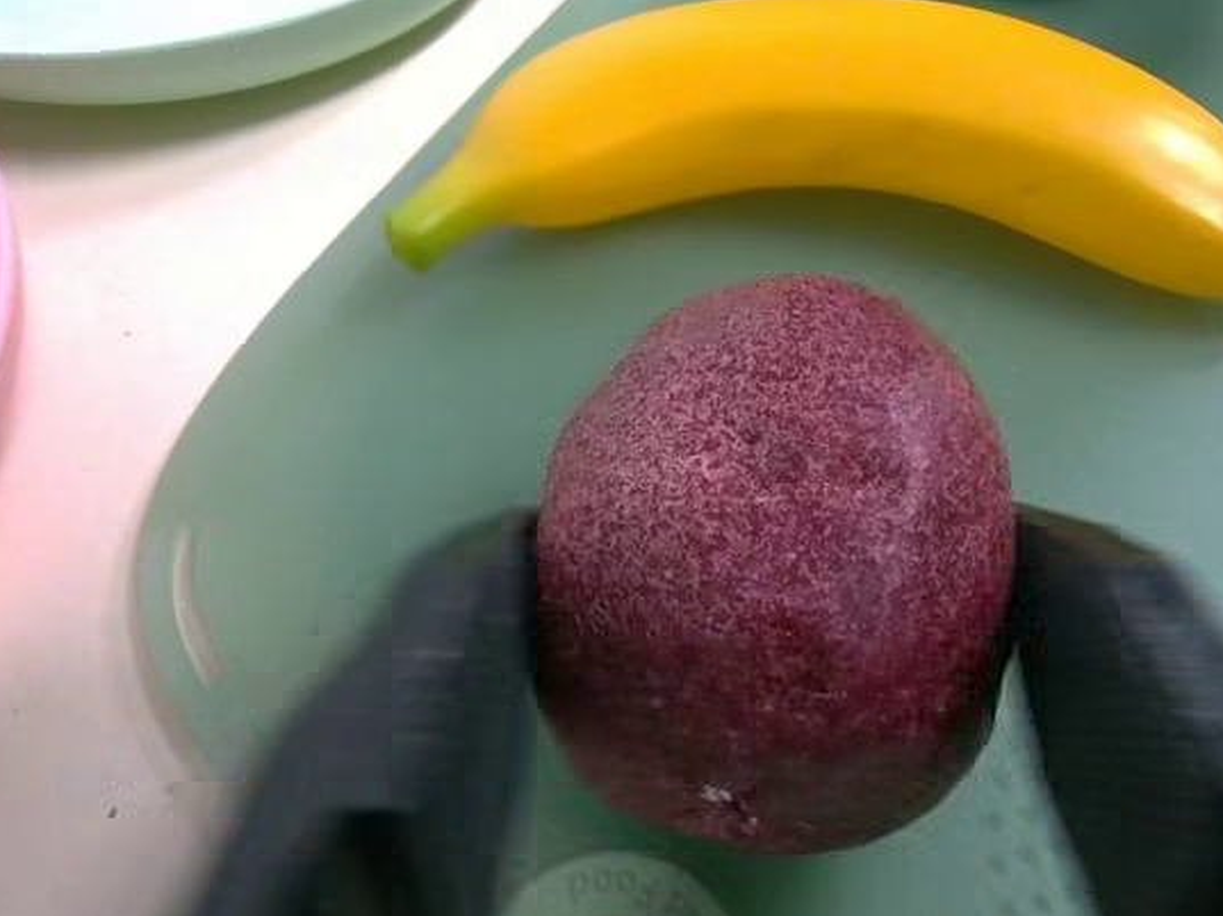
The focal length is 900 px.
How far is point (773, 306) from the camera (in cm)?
9.9
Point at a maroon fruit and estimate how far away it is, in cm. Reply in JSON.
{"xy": [775, 557], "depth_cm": 8.2}
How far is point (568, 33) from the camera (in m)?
0.21
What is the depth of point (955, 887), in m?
0.11
